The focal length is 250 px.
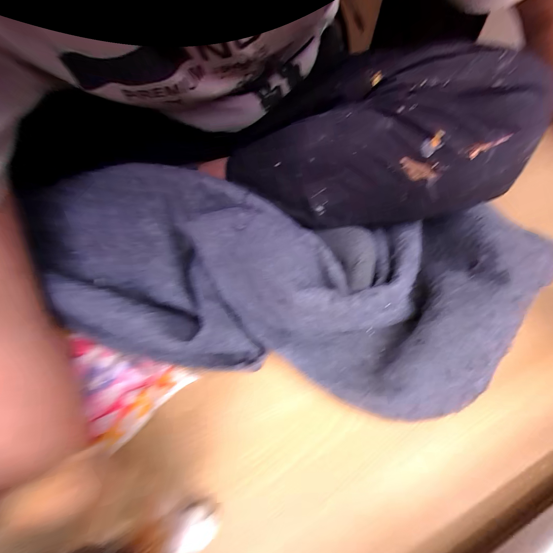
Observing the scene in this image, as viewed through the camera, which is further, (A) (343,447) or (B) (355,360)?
(B) (355,360)

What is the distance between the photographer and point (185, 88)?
0.27m

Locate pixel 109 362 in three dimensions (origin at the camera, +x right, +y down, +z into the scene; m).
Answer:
(-0.171, 0.089, 0.262)

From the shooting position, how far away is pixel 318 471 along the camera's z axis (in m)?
0.23

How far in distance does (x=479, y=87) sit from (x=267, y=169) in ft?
0.68

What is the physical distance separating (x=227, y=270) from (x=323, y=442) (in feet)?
0.68

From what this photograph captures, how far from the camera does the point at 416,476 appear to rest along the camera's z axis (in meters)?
0.22

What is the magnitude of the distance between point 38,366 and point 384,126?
1.211 ft

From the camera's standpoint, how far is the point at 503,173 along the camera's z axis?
213 mm

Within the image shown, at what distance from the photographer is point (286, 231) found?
0.896 feet

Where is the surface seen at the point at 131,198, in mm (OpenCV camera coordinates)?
(-157, -83, 281)

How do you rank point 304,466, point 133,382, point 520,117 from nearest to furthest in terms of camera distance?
point 520,117
point 304,466
point 133,382

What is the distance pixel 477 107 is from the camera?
0.20m

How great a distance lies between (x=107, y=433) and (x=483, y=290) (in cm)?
39.1

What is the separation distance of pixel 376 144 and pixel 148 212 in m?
0.24

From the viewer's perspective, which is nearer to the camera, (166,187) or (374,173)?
(374,173)

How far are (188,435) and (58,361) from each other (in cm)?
13.8

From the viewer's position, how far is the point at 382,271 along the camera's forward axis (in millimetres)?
283

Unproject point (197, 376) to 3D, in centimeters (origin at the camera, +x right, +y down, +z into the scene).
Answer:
(-9.0, 11.4, 28.6)

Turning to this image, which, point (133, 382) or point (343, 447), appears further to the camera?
point (133, 382)

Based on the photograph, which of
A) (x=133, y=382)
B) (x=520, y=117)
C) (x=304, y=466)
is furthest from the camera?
(x=133, y=382)

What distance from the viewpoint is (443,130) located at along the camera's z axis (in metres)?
0.21

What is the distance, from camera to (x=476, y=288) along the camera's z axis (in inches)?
9.69
